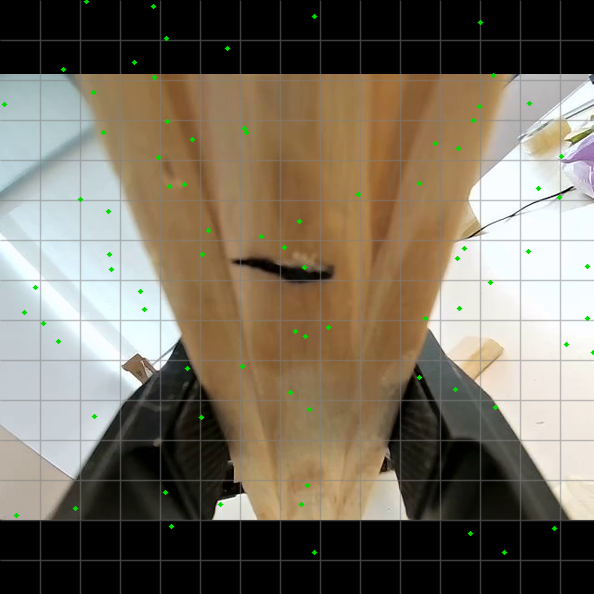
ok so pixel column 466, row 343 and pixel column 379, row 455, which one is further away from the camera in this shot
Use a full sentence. From the camera's viewpoint, the farther of pixel column 466, row 343 and pixel column 379, row 455 is pixel column 466, row 343.
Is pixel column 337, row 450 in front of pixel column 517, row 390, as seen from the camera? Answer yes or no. Yes.
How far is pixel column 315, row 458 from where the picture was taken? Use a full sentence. The estimated depth of pixel column 315, row 458 from the camera is 0.074 m.
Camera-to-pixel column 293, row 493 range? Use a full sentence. In this image, the depth of pixel column 293, row 493 is roughly 0.084 m.
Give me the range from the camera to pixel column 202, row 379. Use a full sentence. In this image, the depth of pixel column 202, row 379 is roughly 0.059 m.
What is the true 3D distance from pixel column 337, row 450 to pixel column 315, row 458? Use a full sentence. The segment joining pixel column 337, row 450 and pixel column 315, row 458 has a length of 0.007 m.
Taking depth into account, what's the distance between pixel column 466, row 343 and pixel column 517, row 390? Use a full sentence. The distance of pixel column 466, row 343 from pixel column 517, row 390 is about 0.076 m.
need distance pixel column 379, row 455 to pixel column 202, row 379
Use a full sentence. The real-world distance between pixel column 379, row 455 and pixel column 202, row 379 is approximately 0.051 m.
